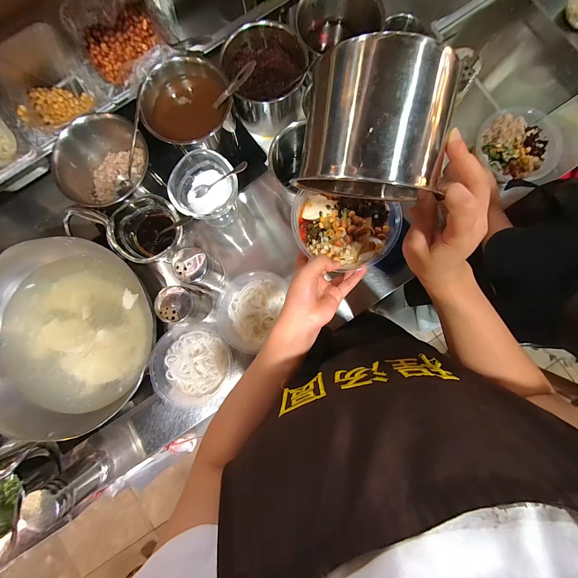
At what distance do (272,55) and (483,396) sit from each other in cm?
65.0

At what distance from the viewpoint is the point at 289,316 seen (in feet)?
1.060

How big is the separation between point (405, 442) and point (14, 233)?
912mm

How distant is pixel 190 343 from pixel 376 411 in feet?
1.313

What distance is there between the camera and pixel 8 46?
1.549ft

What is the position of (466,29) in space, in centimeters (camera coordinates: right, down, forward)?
(61.8, -90.6, 95.5)

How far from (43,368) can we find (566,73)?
4.293ft

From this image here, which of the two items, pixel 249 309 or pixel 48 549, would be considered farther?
pixel 48 549

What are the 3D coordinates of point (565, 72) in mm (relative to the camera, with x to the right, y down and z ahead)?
(638, -499, 632)

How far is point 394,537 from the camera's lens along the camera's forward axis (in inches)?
5.88

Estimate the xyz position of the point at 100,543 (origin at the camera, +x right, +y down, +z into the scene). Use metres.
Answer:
(-0.922, 1.243, 1.335)

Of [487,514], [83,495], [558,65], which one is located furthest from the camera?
[558,65]

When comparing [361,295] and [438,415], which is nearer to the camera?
[438,415]

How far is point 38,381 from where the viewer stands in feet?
1.777

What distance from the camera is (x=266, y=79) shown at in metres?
0.567

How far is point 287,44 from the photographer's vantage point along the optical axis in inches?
19.82

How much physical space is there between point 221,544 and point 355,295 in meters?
0.447

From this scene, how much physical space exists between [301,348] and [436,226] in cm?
19.2

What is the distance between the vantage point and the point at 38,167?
55.9cm

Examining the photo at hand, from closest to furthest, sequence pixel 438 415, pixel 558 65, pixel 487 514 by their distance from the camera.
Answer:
pixel 487 514 → pixel 438 415 → pixel 558 65

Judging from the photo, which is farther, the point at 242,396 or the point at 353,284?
the point at 353,284

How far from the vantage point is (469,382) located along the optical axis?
0.784 feet

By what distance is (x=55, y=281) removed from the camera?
58.1cm
